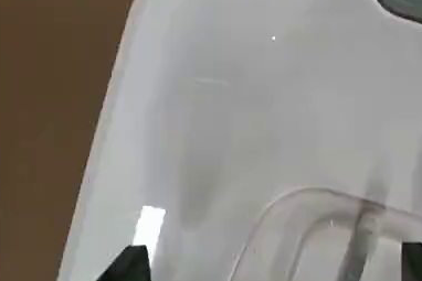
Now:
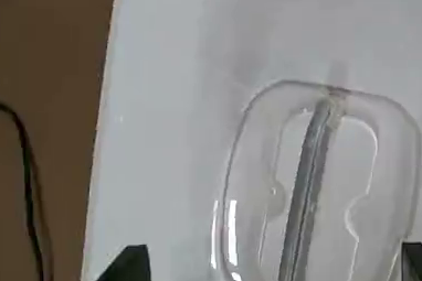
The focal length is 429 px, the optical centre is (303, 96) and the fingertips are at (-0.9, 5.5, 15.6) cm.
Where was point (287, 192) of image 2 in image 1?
out of view
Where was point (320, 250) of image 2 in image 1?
out of view
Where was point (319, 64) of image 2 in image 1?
[357, 173]
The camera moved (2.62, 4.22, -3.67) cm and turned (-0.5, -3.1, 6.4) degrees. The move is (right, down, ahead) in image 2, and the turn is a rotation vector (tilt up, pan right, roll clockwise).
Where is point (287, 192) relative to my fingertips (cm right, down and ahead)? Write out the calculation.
Same point in image 1: out of view, so can't triangulate
Estimated depth ≈ 22.0 cm
Right of the camera = (x - centre x) * depth / focal length = (287 - 303) * 22.0 / 429 = -0.8 cm
Down from the camera = (y - centre y) * depth / focal length = (192 - 96) * 22.0 / 429 = 4.9 cm
Offset = (right, down, depth) - fingertips = (-0.8, 4.9, 22.0) - (-0.9, 5.5, 15.6) = (0.1, -0.6, 6.4) cm
Between the fingers? no
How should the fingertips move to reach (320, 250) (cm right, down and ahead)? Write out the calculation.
Same point in image 1: out of view, so can't triangulate
Estimated depth ≈ 22.2 cm
Right of the camera = (x - centre x) * depth / focal length = (320 - 303) * 22.2 / 429 = 0.9 cm
Down from the camera = (y - centre y) * depth / focal length = (250 - 96) * 22.2 / 429 = 8.0 cm
Offset = (right, down, depth) - fingertips = (0.9, 8.0, 22.2) - (-0.9, 5.5, 15.6) = (1.8, 2.5, 6.6) cm
Between the fingers? no
